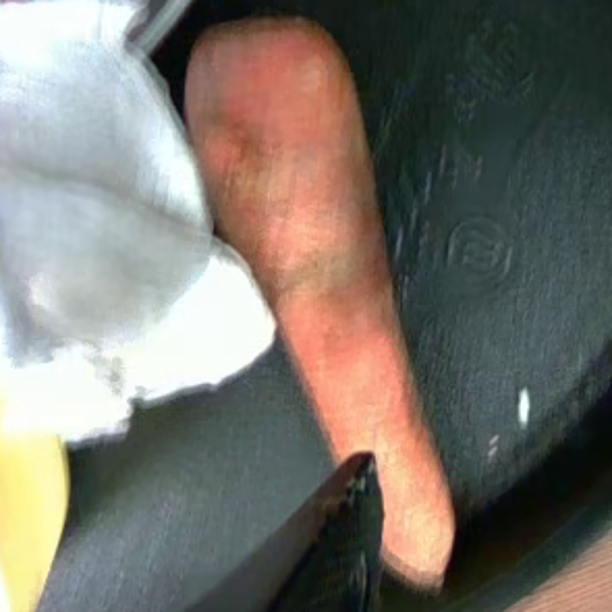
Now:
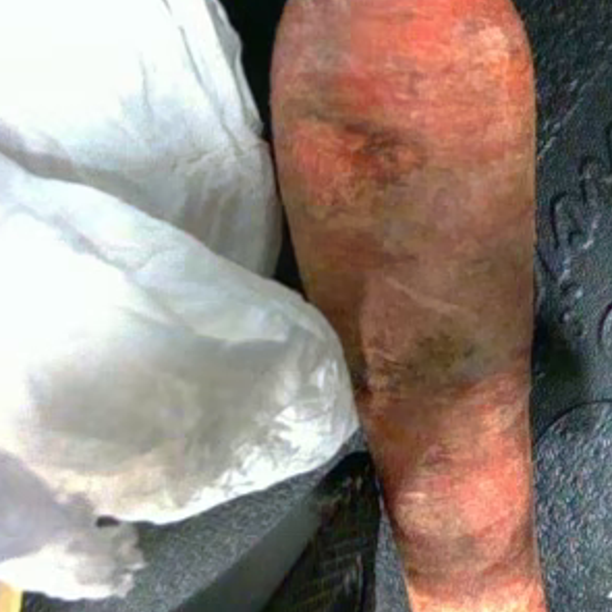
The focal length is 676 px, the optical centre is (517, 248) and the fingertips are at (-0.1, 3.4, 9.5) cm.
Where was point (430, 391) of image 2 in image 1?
[314, 287]
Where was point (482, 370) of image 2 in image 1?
[345, 272]
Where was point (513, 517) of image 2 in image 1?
[391, 375]
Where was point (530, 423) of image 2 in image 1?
[398, 311]
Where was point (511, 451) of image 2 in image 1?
[379, 328]
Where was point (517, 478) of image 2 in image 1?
[390, 344]
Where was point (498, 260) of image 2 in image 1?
[343, 199]
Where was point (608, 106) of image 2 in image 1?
[425, 93]
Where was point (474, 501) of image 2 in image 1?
[358, 364]
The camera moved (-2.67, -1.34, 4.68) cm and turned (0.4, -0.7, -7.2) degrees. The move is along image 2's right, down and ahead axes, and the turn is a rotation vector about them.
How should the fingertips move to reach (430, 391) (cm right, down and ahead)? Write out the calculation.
In image 1: (314, 287)
Lens distortion: small
With the camera's turn undone = (314, 287) rotated by (-0.4, 0.7, 7.2) degrees = (319, 266)
Shift in y = 266 - 391 = -125 px
Pixels from centre = 266 - 248 = 18 px
Depth = (focal length * move down - pixels from centre * move ahead) / shift = (676 * (-1.34) - 18 * 4.68) / (-125) = (-905.84 - 84.24) / (-125) = -990.08 / (-125) = 7.9 cm
Right of the camera = (x - centre x) * depth / focal length = (430 - 517) * 7.9 / 676 = -1.0 cm
Down from the camera = (y - centre y) * depth / focal length = (391 - 248) * 7.9 / 676 = 1.7 cm
From the fingertips = (right, down, depth) - fingertips = (-1.0, 1.7, 7.9) - (-0.1, 3.4, 9.5) = (-0.9, -1.7, -1.6) cm
Would the fingertips close on that exact spot? no
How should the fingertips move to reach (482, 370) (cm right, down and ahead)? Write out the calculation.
In image 1: (345, 272)
Lens distortion: small
With the camera's turn undone = (345, 272) rotated by (-0.4, 0.7, 7.2) degrees = (352, 255)
Shift in x = 352 - 482 = -130 px
Pixels from centre = 352 - 517 = -165 px
Depth = (focal length * move right - pixels from centre * move ahead) / shift = (676 * (-2.67) - (-165) * 4.68) / (-130) = (-1804.92 - (-772.2)) / (-130) = -1032.72 / (-130) = 7.9 cm
Right of the camera = (x - centre x) * depth / focal length = (482 - 517) * 7.9 / 676 = -0.4 cm
Down from the camera = (y - centre y) * depth / focal length = (370 - 248) * 7.9 / 676 = 1.4 cm
From the fingertips = (right, down, depth) - fingertips = (-0.4, 1.4, 7.9) - (-0.1, 3.4, 9.5) = (-0.3, -2.0, -1.6) cm
Would the fingertips close on that exact spot? no
